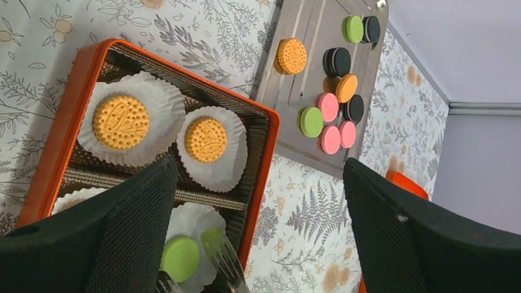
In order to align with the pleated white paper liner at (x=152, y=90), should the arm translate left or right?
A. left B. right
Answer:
A. left
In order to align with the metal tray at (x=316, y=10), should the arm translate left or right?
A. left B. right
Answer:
B. right
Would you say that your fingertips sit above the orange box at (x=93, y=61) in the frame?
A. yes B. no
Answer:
B. no
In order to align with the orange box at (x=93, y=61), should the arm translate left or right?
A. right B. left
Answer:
B. left
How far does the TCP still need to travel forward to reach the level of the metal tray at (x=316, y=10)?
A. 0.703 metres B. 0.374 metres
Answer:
B. 0.374 metres
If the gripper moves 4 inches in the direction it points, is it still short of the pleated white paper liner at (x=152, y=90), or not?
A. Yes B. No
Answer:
A. Yes
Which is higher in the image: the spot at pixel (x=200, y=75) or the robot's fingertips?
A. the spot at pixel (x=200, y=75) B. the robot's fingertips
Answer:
A. the spot at pixel (x=200, y=75)
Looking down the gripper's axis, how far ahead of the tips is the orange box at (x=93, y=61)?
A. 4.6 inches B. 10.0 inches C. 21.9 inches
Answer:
A. 4.6 inches
